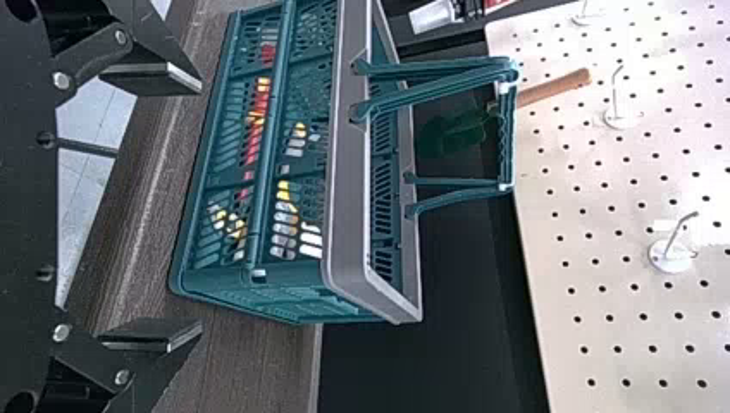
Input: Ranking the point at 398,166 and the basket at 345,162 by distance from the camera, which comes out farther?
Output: The point at 398,166
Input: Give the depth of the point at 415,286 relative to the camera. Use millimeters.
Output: Roughly 371 millimeters
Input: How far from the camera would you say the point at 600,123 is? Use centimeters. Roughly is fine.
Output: Roughly 45 centimeters
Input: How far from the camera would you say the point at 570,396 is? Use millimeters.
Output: Roughly 352 millimeters
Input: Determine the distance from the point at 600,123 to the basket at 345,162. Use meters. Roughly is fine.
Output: Roughly 0.37 meters
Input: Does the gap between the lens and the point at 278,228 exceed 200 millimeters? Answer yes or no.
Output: Yes
